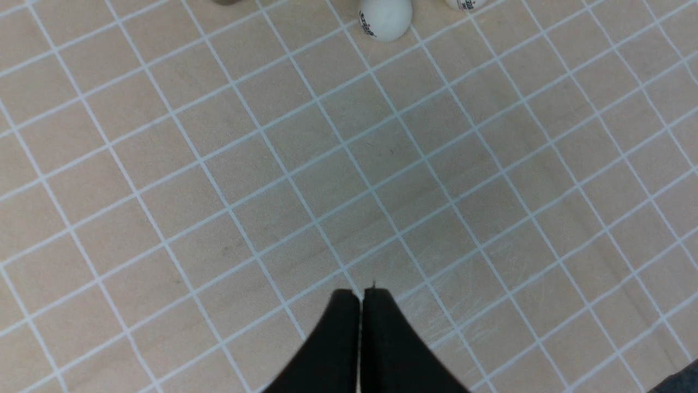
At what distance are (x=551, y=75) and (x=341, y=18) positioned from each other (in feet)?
0.568

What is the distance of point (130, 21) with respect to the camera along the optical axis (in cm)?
35.8

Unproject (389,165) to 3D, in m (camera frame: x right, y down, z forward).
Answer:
(0.029, -0.028, 0.367)

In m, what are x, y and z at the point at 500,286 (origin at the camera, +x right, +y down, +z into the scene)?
(0.111, 0.062, 0.364)

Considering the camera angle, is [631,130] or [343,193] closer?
[343,193]

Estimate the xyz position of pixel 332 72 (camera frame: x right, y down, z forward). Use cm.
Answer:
(-1.4, -9.8, 37.2)

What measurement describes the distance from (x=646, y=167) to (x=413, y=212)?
19.5 centimetres

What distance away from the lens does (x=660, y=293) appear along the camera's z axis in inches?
14.96

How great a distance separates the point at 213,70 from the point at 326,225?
14.0 centimetres

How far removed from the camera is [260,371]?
332 millimetres

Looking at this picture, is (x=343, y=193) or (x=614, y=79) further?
(x=614, y=79)

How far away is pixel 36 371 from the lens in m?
0.314

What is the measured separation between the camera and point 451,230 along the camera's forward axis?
0.365 m

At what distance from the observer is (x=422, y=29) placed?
388mm

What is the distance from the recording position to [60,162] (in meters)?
0.336

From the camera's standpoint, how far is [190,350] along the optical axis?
0.328m

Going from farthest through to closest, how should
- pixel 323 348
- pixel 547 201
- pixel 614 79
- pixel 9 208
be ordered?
pixel 614 79 > pixel 547 201 > pixel 9 208 > pixel 323 348

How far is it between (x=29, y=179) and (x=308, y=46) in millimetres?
214

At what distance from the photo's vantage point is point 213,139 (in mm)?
352

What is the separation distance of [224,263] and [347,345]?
0.266 metres

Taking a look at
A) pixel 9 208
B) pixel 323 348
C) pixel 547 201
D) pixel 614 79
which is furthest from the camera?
pixel 614 79

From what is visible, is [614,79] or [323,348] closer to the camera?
[323,348]

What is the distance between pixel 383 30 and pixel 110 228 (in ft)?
0.766
